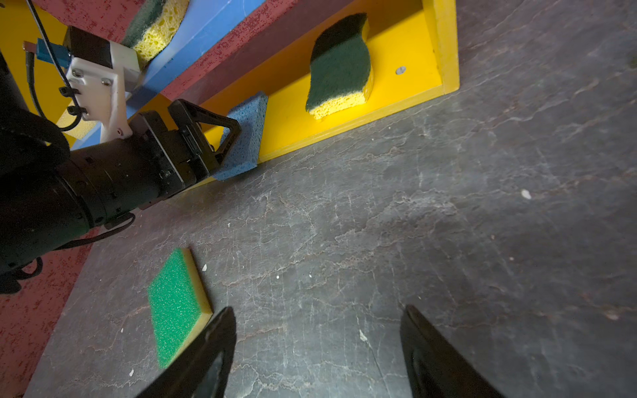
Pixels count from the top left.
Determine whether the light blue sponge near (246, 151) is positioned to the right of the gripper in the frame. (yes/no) no
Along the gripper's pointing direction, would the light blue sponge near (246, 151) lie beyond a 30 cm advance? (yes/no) no
